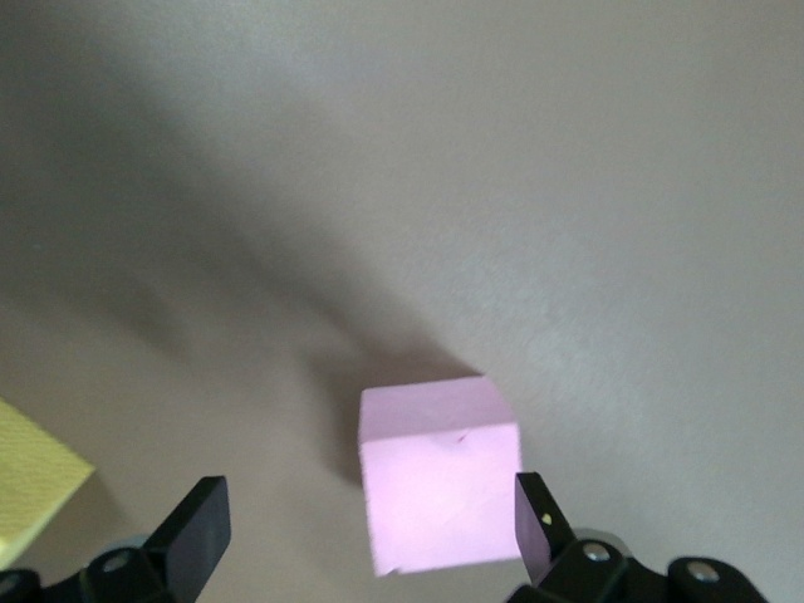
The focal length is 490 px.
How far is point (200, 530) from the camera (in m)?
0.13
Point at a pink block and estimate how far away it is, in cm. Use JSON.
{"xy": [440, 442], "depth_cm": 19.0}
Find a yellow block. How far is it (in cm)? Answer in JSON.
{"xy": [43, 471], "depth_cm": 21.4}
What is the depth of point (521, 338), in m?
0.24
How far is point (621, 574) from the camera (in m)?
0.10
